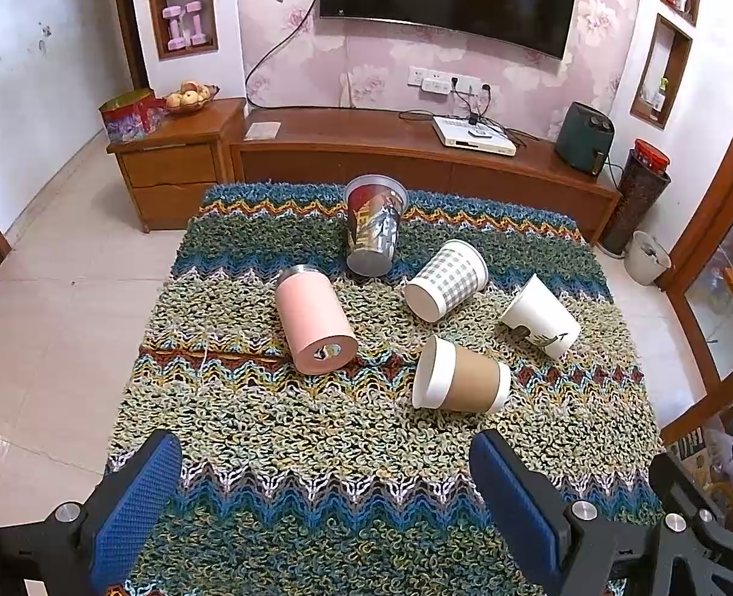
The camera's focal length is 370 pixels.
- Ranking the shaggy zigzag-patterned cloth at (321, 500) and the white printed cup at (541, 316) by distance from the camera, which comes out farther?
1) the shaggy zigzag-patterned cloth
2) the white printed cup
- 2
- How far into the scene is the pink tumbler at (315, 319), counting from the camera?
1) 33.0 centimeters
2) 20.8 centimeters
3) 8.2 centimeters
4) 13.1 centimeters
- 1
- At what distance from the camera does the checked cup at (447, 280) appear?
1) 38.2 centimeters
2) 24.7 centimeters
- 1
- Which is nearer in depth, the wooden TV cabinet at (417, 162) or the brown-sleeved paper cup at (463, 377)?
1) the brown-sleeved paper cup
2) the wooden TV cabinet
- 1
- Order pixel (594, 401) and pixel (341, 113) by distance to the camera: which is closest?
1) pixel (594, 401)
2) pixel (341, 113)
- 1
